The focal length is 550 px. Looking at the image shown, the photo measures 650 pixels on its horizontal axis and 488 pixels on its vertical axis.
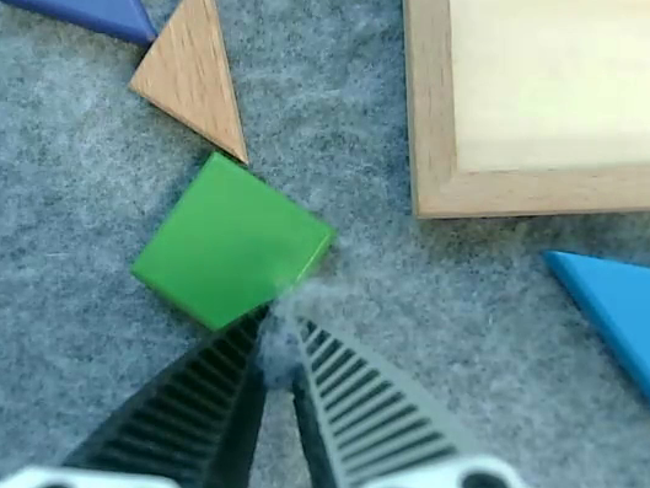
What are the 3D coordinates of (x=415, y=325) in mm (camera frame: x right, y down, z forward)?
(22, 20, 136)

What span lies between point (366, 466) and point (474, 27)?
0.108 metres

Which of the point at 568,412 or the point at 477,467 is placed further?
the point at 568,412

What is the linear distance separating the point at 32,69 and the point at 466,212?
0.382ft

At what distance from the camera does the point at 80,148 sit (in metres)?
0.141

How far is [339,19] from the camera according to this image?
0.466 ft

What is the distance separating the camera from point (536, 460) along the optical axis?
0.133 m

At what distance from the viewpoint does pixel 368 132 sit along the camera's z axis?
140 millimetres

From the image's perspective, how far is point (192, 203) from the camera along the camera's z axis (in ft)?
0.425

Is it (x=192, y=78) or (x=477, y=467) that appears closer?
(x=477, y=467)

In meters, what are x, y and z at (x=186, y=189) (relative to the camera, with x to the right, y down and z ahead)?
(-0.035, -0.014, 0.139)

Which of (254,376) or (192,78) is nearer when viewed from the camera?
(254,376)

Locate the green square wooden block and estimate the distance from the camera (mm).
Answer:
(231, 239), 129 mm

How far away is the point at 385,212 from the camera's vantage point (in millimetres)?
138

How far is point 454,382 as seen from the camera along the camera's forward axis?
5.30 inches

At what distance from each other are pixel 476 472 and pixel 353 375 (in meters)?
0.026

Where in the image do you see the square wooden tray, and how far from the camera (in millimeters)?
[431, 87], 131 millimeters

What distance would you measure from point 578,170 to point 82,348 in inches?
4.95

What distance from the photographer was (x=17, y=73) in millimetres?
143
